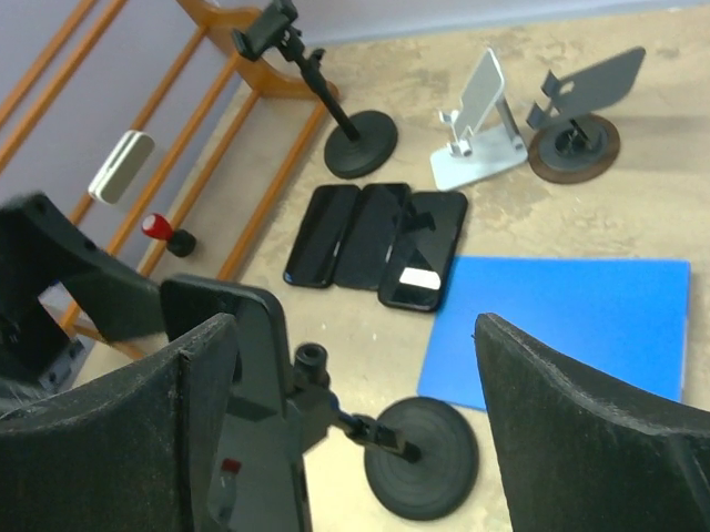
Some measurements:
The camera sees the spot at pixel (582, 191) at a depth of 50.4 cm.
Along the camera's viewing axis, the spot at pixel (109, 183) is 60.9 cm out.
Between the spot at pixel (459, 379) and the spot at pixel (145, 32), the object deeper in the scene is the spot at pixel (145, 32).
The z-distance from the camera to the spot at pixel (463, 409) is 46.1 cm.
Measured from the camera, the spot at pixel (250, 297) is 19.1 cm away.
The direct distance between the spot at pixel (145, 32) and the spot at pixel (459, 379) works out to 67.2 cm.
